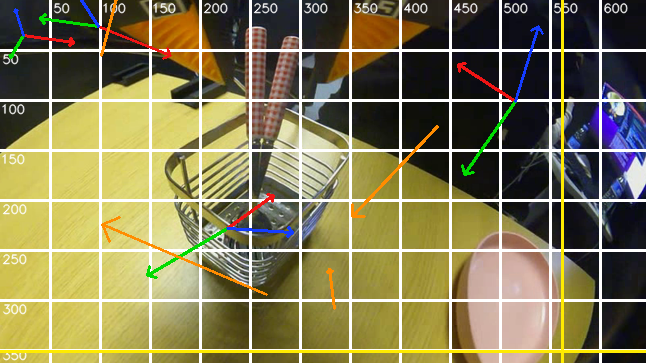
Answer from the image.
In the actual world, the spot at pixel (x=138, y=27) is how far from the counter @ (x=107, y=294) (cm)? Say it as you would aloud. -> twenty centimetres
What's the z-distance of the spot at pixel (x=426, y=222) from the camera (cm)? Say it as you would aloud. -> twenty-eight centimetres
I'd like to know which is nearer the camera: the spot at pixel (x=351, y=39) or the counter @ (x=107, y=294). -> the spot at pixel (x=351, y=39)
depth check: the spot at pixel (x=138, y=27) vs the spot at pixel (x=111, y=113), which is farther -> the spot at pixel (x=111, y=113)
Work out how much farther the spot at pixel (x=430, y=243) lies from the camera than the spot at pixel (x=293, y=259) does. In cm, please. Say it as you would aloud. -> five centimetres
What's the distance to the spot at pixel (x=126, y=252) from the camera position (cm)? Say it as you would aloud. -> sixteen centimetres
